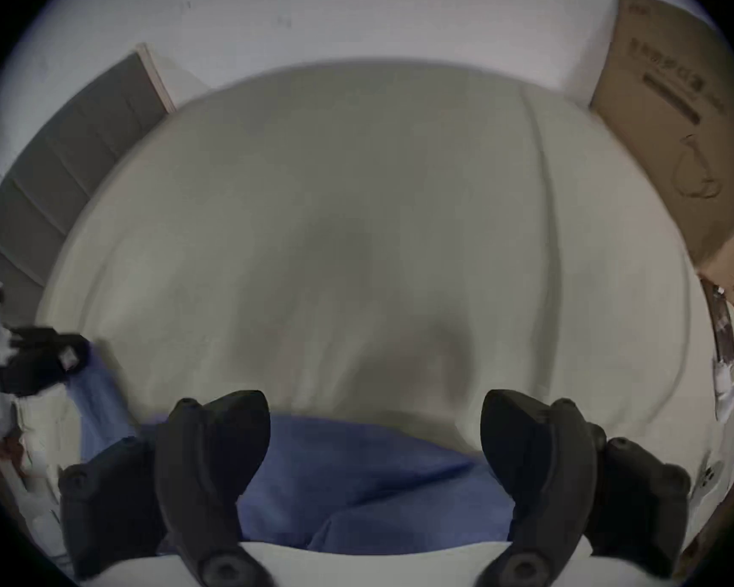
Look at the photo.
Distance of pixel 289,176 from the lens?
approximately 0.194 metres
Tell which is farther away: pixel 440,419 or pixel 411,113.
pixel 411,113
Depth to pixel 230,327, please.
approximately 0.140 metres
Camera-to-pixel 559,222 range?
approximately 0.151 metres
